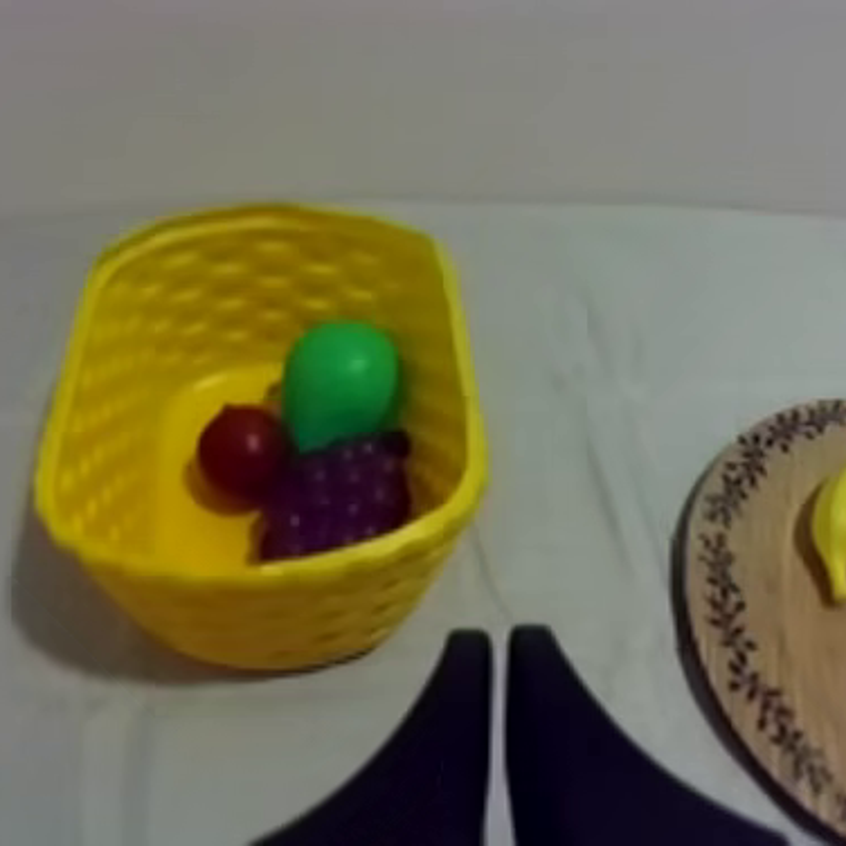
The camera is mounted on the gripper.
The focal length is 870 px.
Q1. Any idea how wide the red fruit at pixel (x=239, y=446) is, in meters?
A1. 0.042m

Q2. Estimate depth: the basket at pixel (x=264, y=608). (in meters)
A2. 0.313m

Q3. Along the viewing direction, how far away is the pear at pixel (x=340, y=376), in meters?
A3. 0.424m

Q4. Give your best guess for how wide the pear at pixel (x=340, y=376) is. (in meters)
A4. 0.061m

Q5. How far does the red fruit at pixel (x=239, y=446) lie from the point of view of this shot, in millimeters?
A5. 412mm

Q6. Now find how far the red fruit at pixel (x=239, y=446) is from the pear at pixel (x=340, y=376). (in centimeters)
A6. 6.0cm

